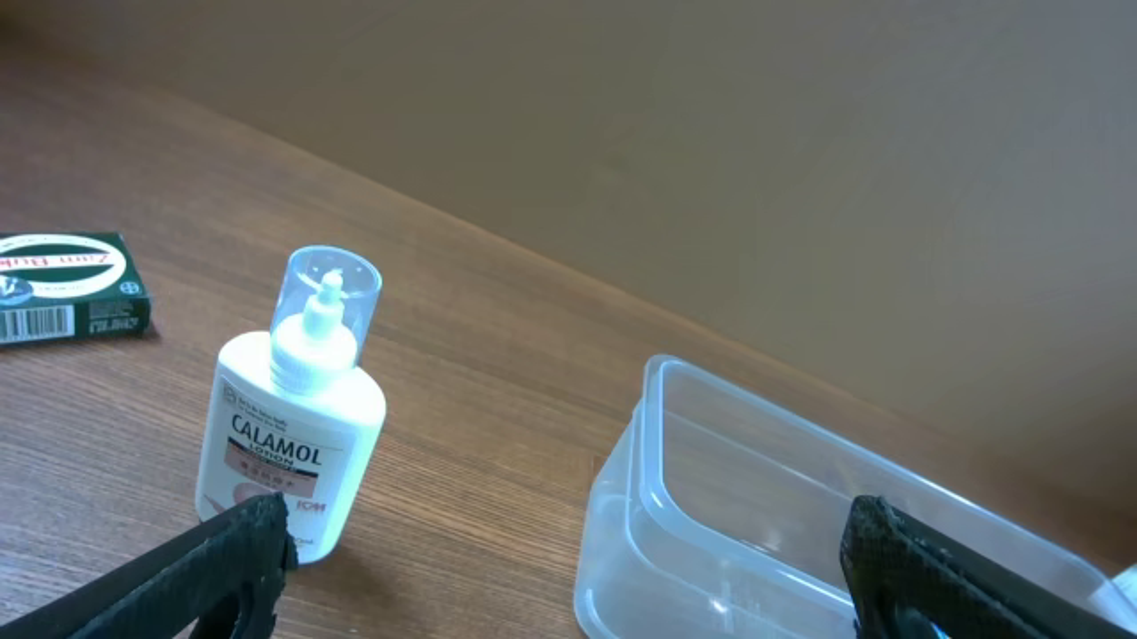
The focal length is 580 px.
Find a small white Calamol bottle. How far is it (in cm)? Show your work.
Position in the image: (297, 405)
Edge pixels: (216, 365), (379, 427)
Size in pixels = sqrt((379 - 216)**2 + (427 - 365)**2) = 174 px
Real size ~ 5.9 cm
Depth = focal length * real size / size in pixels = 580 * 5.9 / 174 = 19.7 cm
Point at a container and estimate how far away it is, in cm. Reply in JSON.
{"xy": [729, 485], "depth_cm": 36.7}
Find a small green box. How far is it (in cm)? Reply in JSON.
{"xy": [73, 291], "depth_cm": 27.6}
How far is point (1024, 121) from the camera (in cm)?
53.6
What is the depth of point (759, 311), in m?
0.649
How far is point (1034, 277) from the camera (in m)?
0.615
